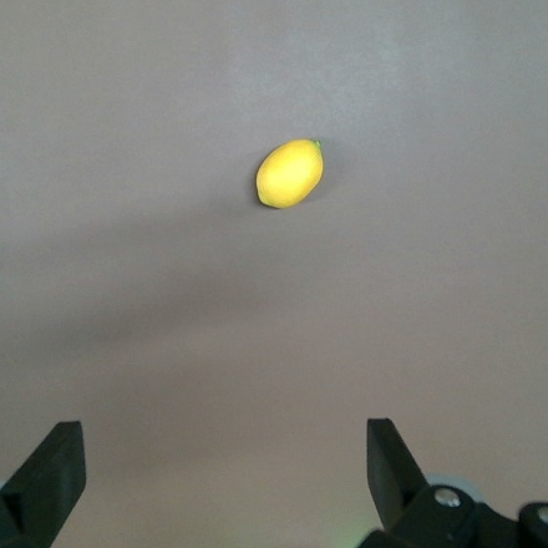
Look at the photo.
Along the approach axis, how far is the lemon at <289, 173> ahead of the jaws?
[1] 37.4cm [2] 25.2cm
[1] 37.4cm

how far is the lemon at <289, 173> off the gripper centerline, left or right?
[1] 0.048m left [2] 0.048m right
[2] 0.048m right

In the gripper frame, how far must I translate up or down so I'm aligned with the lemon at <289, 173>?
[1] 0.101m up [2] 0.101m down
[1] 0.101m up

